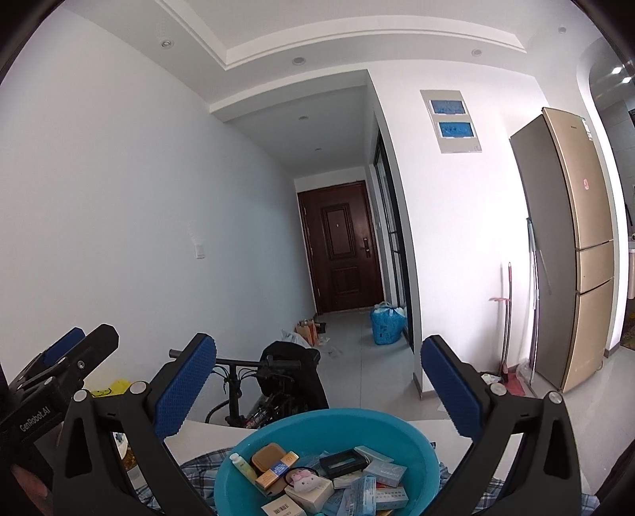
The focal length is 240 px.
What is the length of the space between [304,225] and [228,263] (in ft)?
8.870

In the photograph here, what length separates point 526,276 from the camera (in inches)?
48.98

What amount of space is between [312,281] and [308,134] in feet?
8.373

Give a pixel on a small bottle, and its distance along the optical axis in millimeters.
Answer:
(243,466), 293 millimeters

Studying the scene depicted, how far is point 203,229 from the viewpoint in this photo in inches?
56.88

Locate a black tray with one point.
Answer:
(343, 460)

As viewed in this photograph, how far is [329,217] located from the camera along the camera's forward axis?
4.211 metres

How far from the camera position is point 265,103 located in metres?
1.641

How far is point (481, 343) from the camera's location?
1350 millimetres

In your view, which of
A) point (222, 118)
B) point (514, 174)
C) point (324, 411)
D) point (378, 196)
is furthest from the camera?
point (378, 196)

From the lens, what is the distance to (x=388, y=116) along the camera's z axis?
133.4cm

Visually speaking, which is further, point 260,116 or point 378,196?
point 378,196

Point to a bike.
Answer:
(273,381)

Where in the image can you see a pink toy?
[303, 480]

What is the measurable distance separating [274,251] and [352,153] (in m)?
1.879

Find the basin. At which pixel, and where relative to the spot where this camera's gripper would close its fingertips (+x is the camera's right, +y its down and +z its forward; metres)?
(321, 432), offset (0.010, 0.303, 0.282)

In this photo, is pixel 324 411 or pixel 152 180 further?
pixel 152 180

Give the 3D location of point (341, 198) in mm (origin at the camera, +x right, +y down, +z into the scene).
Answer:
(447, -1163, 4144)

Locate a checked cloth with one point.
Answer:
[200,462]

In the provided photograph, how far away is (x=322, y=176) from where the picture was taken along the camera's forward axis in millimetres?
4163

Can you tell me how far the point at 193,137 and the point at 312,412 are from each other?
1709 millimetres

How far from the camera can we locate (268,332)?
2.228 metres

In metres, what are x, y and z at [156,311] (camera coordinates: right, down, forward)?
(-0.754, 0.218, 0.963)
